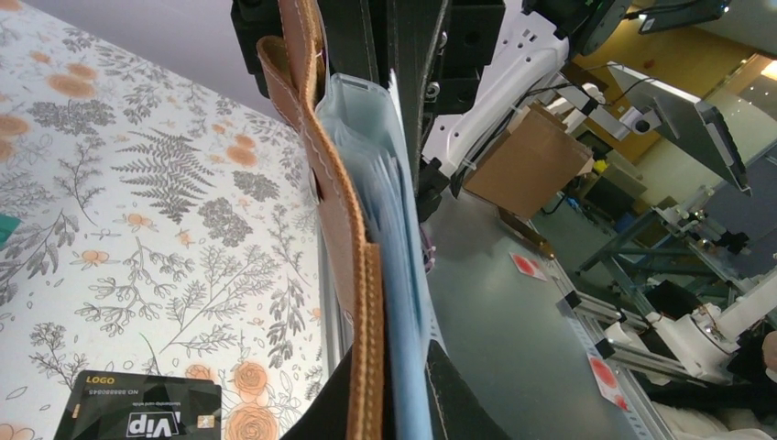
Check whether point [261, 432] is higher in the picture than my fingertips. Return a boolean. false
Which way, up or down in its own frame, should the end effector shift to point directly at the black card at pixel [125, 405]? down
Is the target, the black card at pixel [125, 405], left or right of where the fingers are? left
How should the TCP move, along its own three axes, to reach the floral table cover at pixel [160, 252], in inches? left by 8.4 inches / down by 4.2 inches / forward by 9.3 inches
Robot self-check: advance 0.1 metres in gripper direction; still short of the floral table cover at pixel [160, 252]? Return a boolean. true
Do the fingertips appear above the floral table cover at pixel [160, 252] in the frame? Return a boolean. false
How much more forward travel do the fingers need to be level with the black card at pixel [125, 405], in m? approx. 0.108 metres
